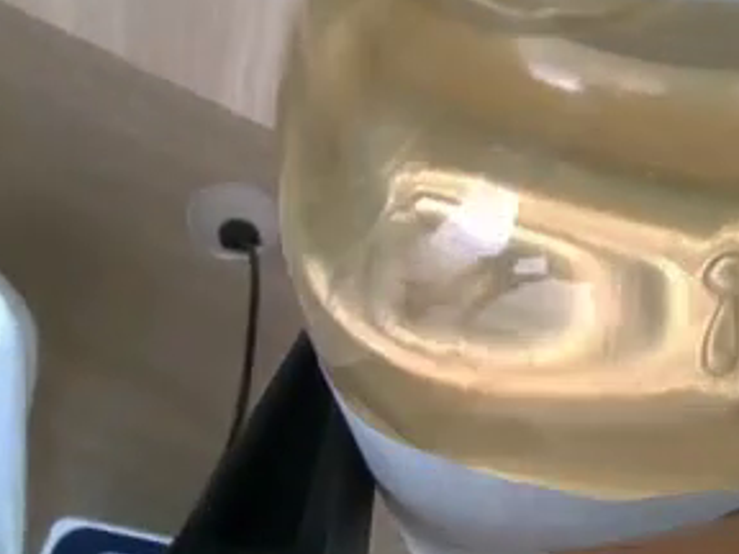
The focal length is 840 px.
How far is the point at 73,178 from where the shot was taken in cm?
52.0

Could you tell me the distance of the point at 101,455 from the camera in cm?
42.7

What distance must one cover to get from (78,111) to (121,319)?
0.147 m

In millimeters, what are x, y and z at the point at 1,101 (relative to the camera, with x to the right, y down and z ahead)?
(-209, -101, 538)

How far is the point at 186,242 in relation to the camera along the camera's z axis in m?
0.512

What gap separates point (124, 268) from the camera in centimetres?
49.3

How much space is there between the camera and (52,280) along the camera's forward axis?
1.570 feet

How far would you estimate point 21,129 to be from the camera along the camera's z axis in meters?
0.531

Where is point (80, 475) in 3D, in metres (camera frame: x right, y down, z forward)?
(-0.134, 0.095, 0.418)

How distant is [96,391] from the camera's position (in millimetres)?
446

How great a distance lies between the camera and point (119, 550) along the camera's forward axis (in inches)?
15.08

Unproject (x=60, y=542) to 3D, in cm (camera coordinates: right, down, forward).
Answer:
(-12.9, 11.4, 37.5)

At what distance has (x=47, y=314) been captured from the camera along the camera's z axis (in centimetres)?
46.6
